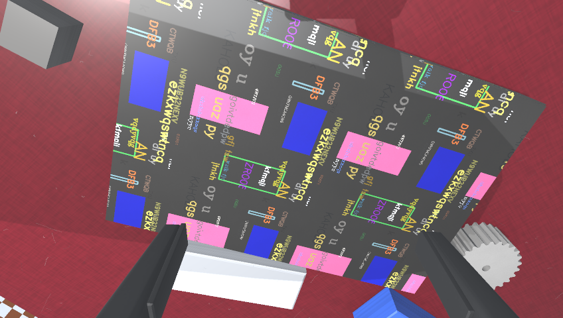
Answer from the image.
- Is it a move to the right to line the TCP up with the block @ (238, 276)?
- No
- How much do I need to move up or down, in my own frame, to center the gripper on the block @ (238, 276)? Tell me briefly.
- Just 11.9 cm down.
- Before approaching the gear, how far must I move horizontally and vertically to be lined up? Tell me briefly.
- 14.6 cm to the right and 10.3 cm down.
